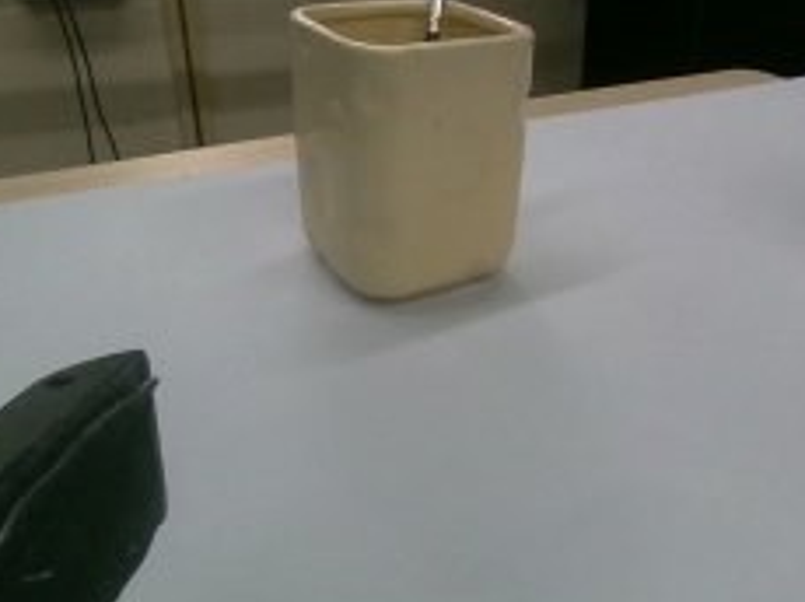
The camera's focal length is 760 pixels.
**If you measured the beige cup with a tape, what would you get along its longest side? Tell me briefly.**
Measured end to end, the beige cup is approximately 135 mm.

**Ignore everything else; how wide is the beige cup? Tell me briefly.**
Edge to edge, the beige cup spans 95 mm.

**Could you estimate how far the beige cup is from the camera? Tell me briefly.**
The beige cup appears at a camera distance of 278 mm.

